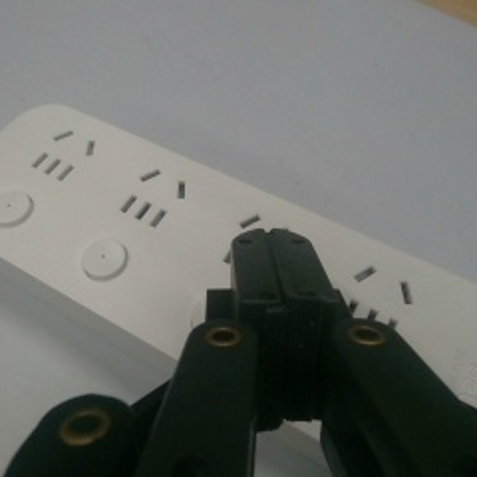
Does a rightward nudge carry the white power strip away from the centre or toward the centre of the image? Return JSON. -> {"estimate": "toward the centre"}
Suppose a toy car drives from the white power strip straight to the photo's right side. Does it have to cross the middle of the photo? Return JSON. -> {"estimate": "yes"}
